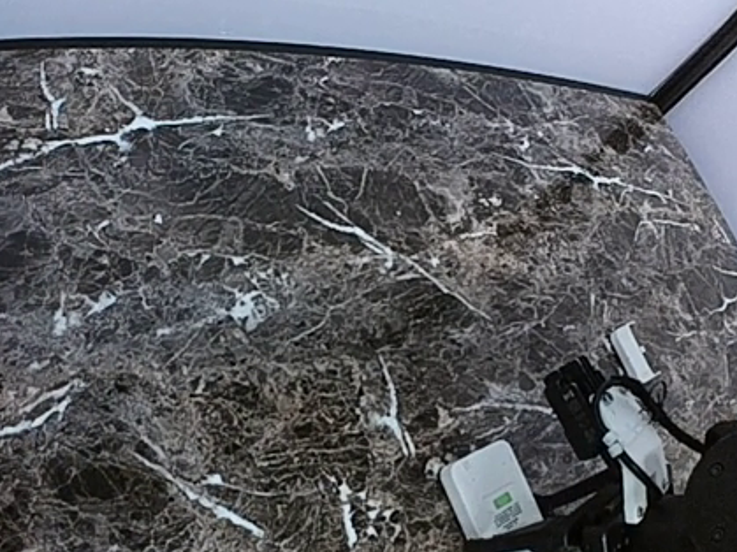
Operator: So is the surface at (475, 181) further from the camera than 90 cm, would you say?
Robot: no
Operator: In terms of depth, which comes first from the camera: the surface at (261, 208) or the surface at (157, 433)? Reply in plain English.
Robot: Pretty sure it's the surface at (157, 433).
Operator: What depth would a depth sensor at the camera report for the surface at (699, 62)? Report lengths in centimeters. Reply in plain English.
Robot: That's 80.8 cm.
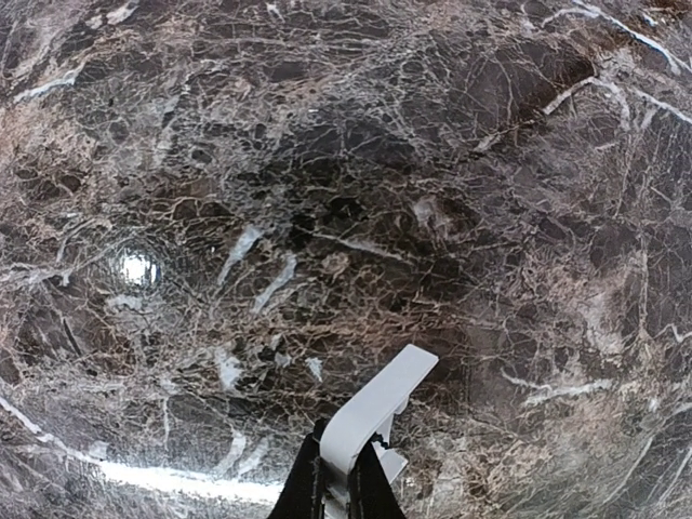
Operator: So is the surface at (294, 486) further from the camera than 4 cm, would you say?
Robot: yes
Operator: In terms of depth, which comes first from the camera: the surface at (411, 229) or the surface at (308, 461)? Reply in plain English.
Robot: Pretty sure it's the surface at (308, 461).
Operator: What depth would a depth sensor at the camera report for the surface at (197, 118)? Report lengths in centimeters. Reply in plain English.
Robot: That's 12.4 cm.
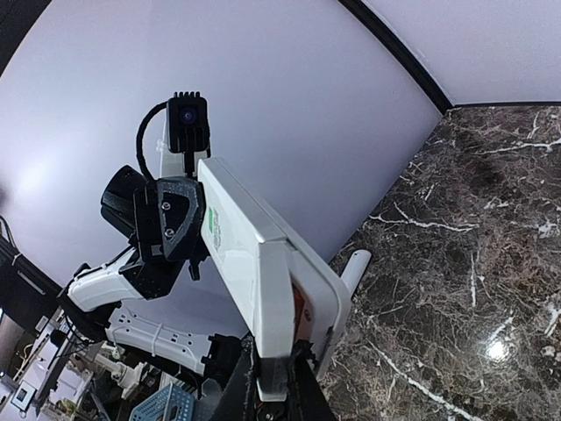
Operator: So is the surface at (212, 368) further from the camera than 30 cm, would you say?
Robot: yes
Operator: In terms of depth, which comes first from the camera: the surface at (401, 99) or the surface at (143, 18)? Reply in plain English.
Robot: Pretty sure it's the surface at (143, 18).
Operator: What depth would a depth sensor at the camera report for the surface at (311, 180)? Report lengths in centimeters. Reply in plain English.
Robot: That's 67.2 cm.
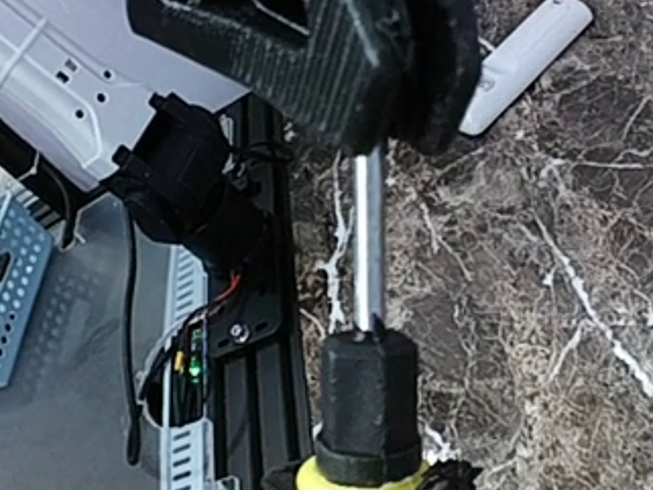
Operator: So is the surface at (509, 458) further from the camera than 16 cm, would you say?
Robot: yes
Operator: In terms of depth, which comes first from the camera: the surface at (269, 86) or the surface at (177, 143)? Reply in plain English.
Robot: Pretty sure it's the surface at (269, 86).
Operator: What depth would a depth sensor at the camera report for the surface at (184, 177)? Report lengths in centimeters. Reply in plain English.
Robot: That's 46.2 cm.
